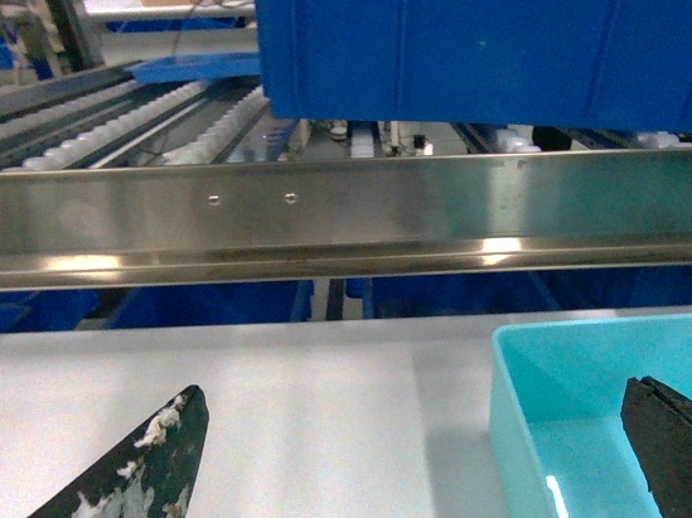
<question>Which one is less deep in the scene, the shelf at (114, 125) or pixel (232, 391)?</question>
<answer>Pixel (232, 391) is in front.</answer>
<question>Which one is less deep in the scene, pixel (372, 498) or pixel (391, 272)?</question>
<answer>Pixel (372, 498) is in front.</answer>
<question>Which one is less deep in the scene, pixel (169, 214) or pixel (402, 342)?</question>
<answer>Pixel (169, 214) is in front.</answer>
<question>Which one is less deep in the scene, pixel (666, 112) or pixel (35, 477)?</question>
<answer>Pixel (35, 477) is in front.</answer>
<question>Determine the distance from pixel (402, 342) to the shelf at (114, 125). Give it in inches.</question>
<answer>Just about 20.6 inches.</answer>
